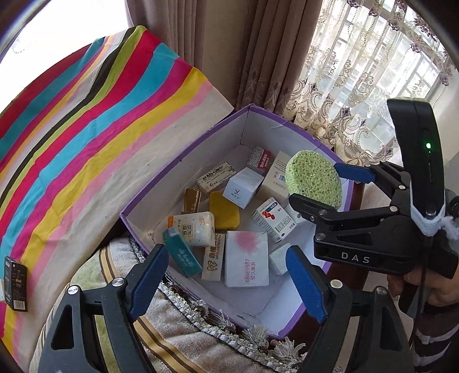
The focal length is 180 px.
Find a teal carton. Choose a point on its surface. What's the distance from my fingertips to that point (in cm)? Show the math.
Where the fingertips would meet: at (226, 244), depth ~ 13.1 cm
Teal carton: at (182, 252), depth ~ 23.9 cm
Ahead = object depth - fingertip depth = 23.9 - 13.1 = 10.8 cm
Right of the fingertips ~ -6.2 cm
Down from the fingertips ~ 4.3 cm
Distance = sqrt(ahead**2 + right**2 + down**2) = sqrt(10.8**2 + (-6.2)**2 + 4.3**2) = 13.2 cm
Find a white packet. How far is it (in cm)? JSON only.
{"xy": [195, 229], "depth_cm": 25.9}
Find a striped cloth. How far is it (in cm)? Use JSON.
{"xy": [86, 129], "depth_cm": 25.4}
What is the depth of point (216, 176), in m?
0.326
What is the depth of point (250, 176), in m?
0.307
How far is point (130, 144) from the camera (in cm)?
24.3
